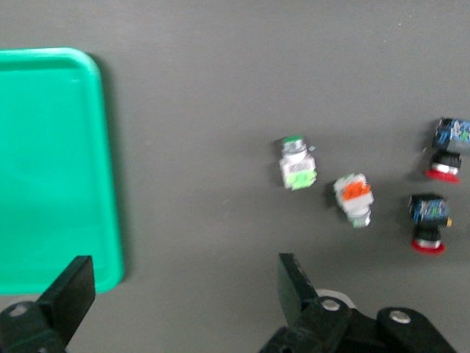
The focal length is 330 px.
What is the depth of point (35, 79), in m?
0.414
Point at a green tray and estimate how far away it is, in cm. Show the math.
Position in the image: (25, 194)
Edges: (23, 49), (29, 292)
Size in the image = √((29 - 23)² + (292 - 49)²) = 243 px
Real size ≈ 33.3 cm
Distance from the camera = focal length × real size / size in the image = 330 × 33.3 / 243 = 45.2 cm
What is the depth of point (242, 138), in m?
0.430
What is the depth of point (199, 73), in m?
0.410
